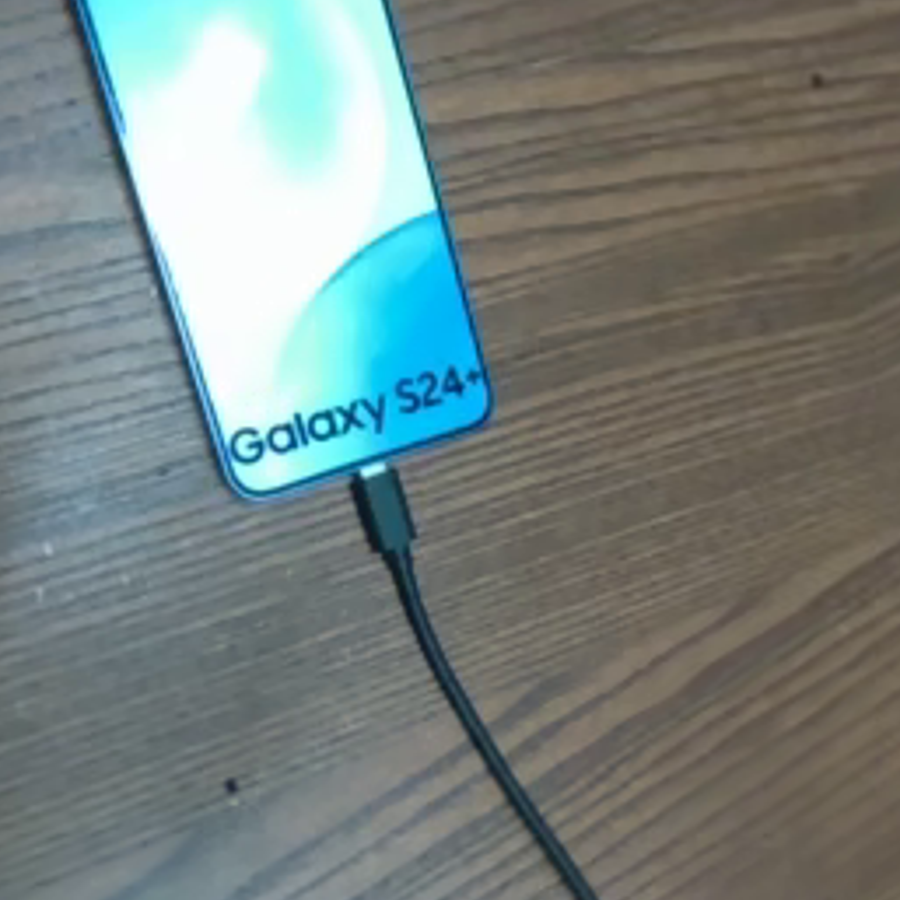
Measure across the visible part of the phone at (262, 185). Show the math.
Physical size ≈ 7.4 cm
Opposite edges: (144, 223), (421, 136)
Apparent size = √((421 - 144)² + (223 - 136)²) = 290 px
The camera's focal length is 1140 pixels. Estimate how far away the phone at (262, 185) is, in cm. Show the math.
Distance = focal length × physical size / apparent size = 1140 × 7.4 / 290 = 29.1 cm
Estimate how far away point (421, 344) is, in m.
0.295
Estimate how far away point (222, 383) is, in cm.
27.8
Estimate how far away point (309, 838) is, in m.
0.305
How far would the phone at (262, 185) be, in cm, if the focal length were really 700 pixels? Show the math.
Distance = focal length × physical size / apparent size = 700 × 7.4 / 290 = 17.9 cm
